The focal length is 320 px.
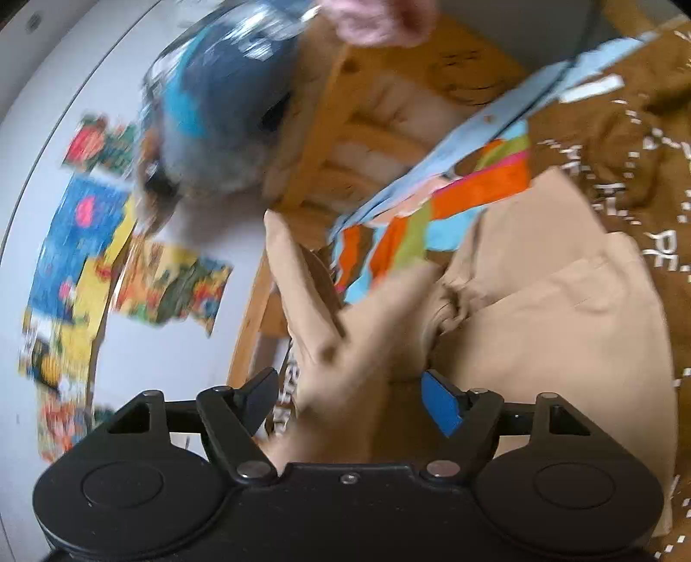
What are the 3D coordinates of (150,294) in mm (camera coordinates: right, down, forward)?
(-625, -11, 862)

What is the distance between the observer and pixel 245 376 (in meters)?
0.885

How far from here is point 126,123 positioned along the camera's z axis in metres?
0.815

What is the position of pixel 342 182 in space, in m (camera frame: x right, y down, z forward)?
(-0.019, -0.259, 0.686)

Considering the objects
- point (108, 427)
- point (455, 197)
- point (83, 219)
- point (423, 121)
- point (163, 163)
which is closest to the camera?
point (108, 427)

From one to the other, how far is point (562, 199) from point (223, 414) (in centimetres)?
25.9

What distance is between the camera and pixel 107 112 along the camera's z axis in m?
0.785

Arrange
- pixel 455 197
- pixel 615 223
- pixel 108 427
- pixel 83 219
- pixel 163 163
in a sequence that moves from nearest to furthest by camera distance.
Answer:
pixel 108 427 < pixel 615 223 < pixel 455 197 < pixel 163 163 < pixel 83 219

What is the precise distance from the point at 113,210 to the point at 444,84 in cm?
101.8

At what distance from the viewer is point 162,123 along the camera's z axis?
0.527m

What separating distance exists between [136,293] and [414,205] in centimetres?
85.9

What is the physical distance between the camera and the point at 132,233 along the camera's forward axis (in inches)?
33.07

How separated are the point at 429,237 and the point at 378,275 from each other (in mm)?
151

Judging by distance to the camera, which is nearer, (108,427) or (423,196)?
(108,427)

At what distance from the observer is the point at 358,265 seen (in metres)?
0.677

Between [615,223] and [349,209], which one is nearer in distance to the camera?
[615,223]

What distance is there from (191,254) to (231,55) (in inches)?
26.85

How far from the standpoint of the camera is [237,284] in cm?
95.2

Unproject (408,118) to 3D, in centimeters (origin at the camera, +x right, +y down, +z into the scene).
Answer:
(9.3, -28.8, 45.3)

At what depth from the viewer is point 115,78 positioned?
0.783 m

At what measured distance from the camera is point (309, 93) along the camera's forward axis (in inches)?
17.65

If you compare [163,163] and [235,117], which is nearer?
[235,117]

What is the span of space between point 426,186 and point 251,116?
30.6cm
